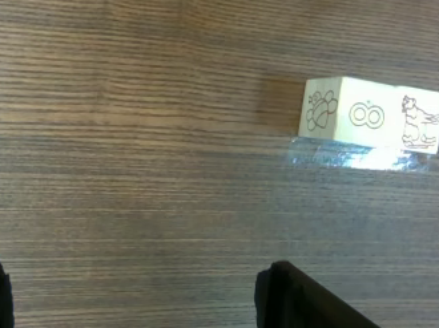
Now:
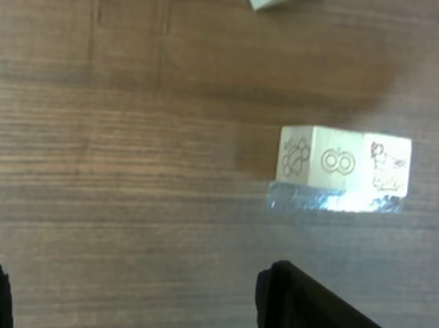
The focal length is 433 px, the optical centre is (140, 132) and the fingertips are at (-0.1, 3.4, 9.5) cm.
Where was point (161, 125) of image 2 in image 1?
[179, 75]
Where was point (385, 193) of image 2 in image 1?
[414, 150]
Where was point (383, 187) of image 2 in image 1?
[413, 144]
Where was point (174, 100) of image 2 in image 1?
[194, 48]
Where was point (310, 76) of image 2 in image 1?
[339, 25]
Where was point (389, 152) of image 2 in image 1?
[421, 106]
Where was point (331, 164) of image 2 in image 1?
[360, 117]
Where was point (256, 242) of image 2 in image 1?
[274, 199]
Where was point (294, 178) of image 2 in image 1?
[318, 133]
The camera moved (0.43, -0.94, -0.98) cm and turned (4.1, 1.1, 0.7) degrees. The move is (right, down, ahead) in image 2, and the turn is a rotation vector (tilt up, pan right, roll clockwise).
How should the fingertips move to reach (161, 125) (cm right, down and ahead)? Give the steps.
In image 1: (179, 75)
Lens distortion: small
Corrected for the turn = (179, 75) rotated by (-4.1, -1.1, -0.7) degrees = (170, 106)
Shift in y = 106 − 125 = -19 px
Pixels from centre = 106 − 132 = -26 px
Depth = (focal length × move down − pixels from centre × move ahead) ÷ shift = (433 × (-0.94) − (-26) × (-0.98)) ÷ (-19) = (-407.02 − 25.48) ÷ (-19) = -432.5 ÷ (-19) = 22.8 cm
Right of the camera = (x − centre x) × depth ÷ focal length = (161 − 140) × 22.8 ÷ 433 = 1.1 cm
Down from the camera = (y − centre y) × depth ÷ focal length = (125 − 132) × 22.8 ÷ 433 = -0.4 cm
Offset = (right, down, depth) − fingertips = (1.1, -0.4, 22.8) − (-0.1, 3.4, 9.5) = (1.2, -3.8, 13.3) cm
Between the fingers? no
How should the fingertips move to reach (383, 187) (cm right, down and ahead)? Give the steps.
In image 1: (413, 144)
Lens distortion: small
Corrected for the turn = (413, 144) rotated by (-4.1, -1.1, -0.7) degrees = (403, 172)
Shift in x = 403 − 383 = 20 px
Pixels from centre = 403 − 140 = 263 px
Depth = (focal length × move right − pixels from centre × move ahead) ÷ shift = (433 × 0.43 − 263 × (-0.98)) ÷ 20 = (186.19 − (-257.74)) ÷ 20 = 443.93 ÷ 20 = 22.2 cm
Right of the camera ≈ 12.6 cm
Down from the camera ≈ 2.9 cm
Offset = (right, down, depth) − fingertips = (12.6, 2.9, 22.2) − (-0.1, 3.4, 9.5) = (12.7, -0.5, 12.7) cm
Between the fingers? no
